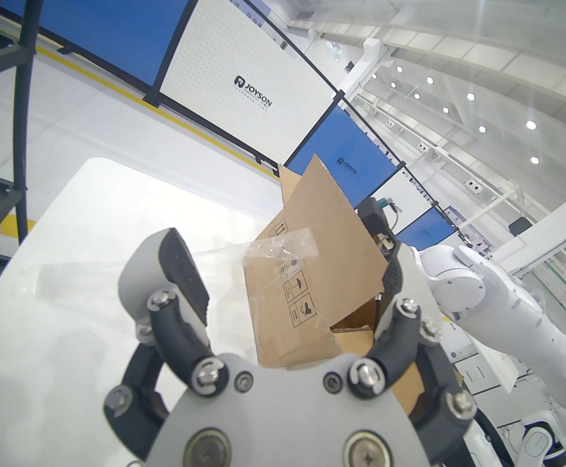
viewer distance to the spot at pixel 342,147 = 2.70 m
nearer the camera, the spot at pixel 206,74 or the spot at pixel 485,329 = the spot at pixel 485,329
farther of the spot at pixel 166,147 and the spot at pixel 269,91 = the spot at pixel 269,91
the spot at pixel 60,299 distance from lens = 0.23 m
